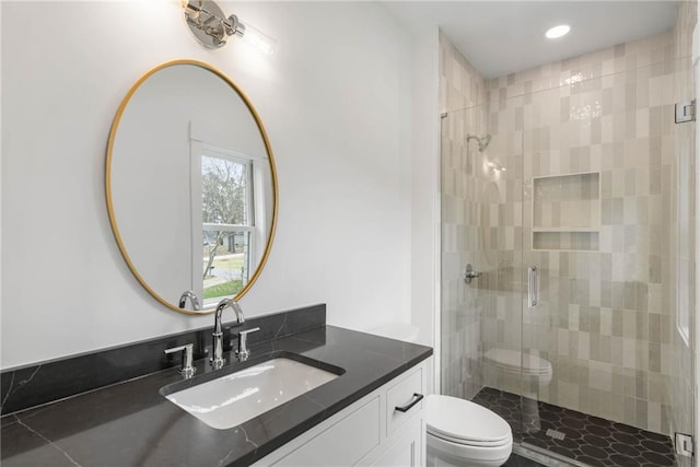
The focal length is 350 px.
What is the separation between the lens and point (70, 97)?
91cm

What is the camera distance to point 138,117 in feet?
3.42

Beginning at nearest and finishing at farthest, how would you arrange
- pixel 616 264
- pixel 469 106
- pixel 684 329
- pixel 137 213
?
pixel 137 213 < pixel 684 329 < pixel 616 264 < pixel 469 106

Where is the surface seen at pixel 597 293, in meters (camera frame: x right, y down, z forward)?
(1.56, 0.38, 2.22)

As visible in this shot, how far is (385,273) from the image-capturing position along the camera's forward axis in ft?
6.97

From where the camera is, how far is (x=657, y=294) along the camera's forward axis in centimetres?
207

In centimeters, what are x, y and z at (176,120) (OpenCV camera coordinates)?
(-56, -36, 114)

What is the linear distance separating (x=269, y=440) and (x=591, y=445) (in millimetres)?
2272

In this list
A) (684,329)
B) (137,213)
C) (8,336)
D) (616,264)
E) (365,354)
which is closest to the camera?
(8,336)

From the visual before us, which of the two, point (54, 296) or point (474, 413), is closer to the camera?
point (54, 296)

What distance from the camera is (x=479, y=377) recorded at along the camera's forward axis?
247 centimetres

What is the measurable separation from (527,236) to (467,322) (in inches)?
28.2

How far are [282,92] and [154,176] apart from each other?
0.67 m

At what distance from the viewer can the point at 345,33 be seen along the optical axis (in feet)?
6.02

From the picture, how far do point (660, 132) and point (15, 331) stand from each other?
9.74ft

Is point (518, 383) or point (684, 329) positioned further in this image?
point (518, 383)

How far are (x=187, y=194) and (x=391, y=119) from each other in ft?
4.74

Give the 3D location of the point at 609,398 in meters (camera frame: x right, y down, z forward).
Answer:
(1.64, 1.04, 2.22)

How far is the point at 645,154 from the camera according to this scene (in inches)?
82.4

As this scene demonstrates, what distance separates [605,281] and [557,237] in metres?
0.37

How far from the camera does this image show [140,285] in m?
1.04

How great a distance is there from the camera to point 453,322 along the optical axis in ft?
8.00

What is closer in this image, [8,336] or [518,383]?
[8,336]
